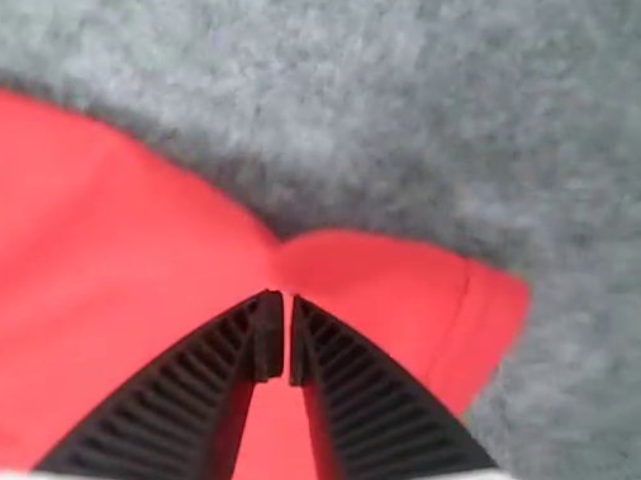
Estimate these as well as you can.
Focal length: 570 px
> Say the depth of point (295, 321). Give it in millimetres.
125 millimetres.
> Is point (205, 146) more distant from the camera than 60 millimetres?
Yes.
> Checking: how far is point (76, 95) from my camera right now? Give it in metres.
0.146 metres.
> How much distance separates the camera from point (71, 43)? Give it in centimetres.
14.1 centimetres.
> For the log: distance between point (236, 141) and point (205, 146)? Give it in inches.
0.3 inches.
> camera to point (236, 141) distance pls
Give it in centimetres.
15.0 centimetres.
